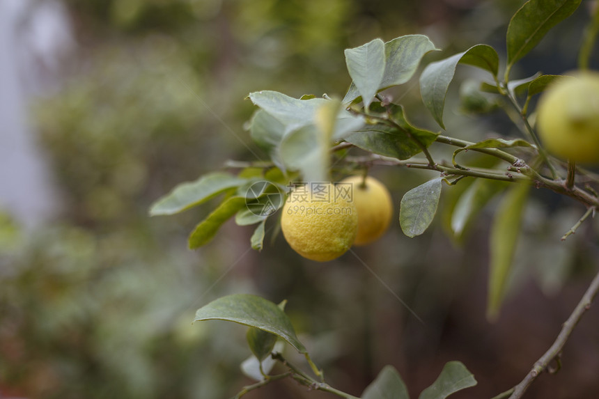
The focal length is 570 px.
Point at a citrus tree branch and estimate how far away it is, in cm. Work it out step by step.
Location: (309, 379)
Edge pixels: (272, 358), (359, 398)
Size in the image = √((359 - 272)² + (398 - 358)²) = 96 px
Actual size ≈ 6.3 cm
Distance = focal length × actual size / size in the image = 570 × 6.3 / 96 = 37.4 cm
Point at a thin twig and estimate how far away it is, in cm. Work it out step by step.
Location: (261, 384)
Edge pixels: (233, 397), (290, 371)
Size in the image = √((290 - 233)² + (397 - 371)²) = 63 px
Actual size ≈ 4.3 cm
Distance = focal length × actual size / size in the image = 570 × 4.3 / 63 = 38.9 cm
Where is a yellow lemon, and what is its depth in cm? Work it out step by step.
Location: (319, 221)
Edge pixels: (304, 184), (333, 258)
Size in the image = √((333 - 304)² + (258 - 184)²) = 79 px
Actual size ≈ 5.1 cm
Distance = focal length × actual size / size in the image = 570 × 5.1 / 79 = 36.8 cm
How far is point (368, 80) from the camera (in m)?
0.307
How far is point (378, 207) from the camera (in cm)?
42.9
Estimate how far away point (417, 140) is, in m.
0.335
